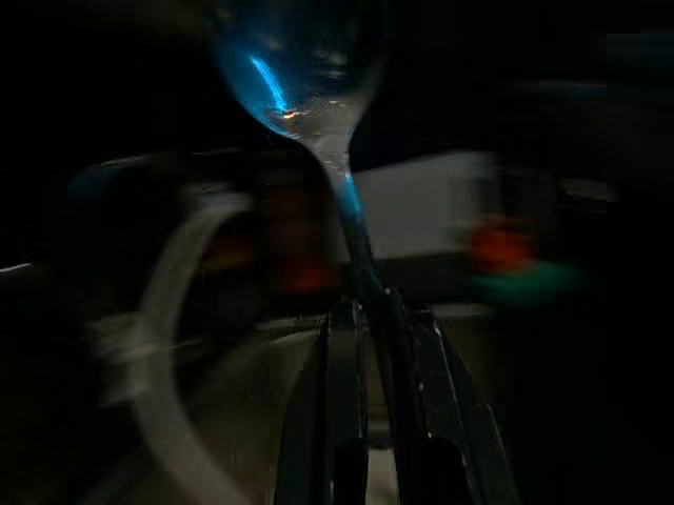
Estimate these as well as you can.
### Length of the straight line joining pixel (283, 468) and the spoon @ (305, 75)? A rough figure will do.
About 0.11 meters.

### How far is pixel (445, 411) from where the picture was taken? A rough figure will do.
About 0.07 meters.

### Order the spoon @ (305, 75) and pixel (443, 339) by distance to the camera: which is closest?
Pixel (443, 339).

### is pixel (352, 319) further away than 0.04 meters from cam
Yes.

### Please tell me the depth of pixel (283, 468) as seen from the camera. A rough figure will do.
About 0.07 meters.

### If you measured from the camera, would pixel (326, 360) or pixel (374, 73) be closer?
Pixel (326, 360).

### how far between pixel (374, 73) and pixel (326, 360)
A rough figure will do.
About 0.09 meters.

